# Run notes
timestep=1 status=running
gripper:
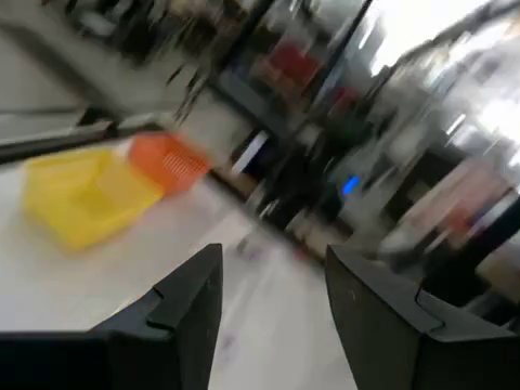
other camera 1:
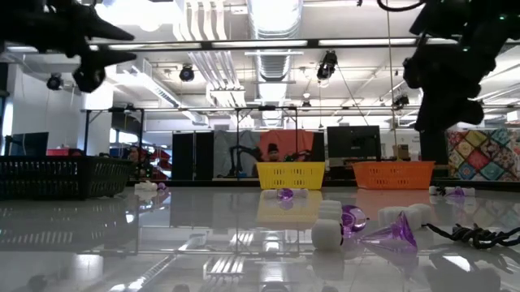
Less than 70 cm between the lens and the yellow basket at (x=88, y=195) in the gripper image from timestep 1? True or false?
true
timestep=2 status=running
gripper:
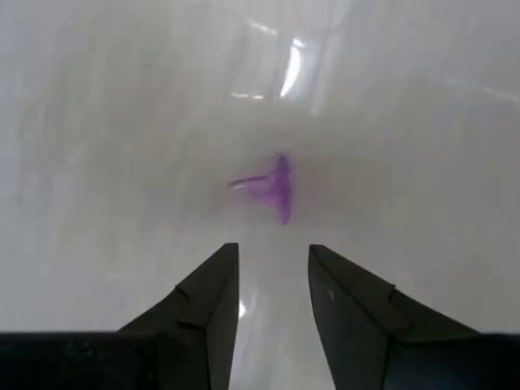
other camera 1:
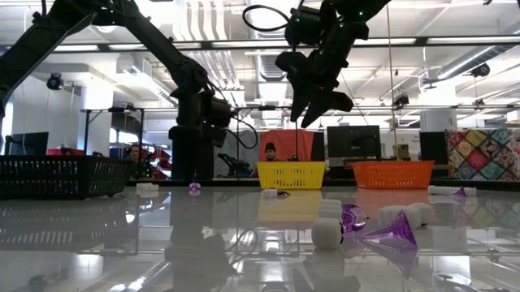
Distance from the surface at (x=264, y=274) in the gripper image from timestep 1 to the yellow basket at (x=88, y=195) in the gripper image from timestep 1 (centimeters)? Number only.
32.2
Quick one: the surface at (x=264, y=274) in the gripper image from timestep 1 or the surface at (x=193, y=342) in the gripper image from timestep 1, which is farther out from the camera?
surface at (x=264, y=274) in the gripper image from timestep 1
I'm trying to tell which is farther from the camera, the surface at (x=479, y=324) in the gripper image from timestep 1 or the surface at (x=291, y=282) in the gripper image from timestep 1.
surface at (x=291, y=282) in the gripper image from timestep 1
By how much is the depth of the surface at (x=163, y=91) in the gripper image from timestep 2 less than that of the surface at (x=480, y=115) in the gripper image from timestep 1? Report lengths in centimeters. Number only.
306.2
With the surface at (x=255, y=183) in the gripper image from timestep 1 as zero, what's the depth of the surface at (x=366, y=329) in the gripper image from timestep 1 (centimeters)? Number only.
-87.9
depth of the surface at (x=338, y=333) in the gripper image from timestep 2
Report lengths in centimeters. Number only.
8.2
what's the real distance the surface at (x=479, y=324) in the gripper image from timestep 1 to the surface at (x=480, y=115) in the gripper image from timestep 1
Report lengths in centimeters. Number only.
371.0
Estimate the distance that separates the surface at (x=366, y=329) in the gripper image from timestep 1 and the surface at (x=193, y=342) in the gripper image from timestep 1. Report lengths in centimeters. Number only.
3.9
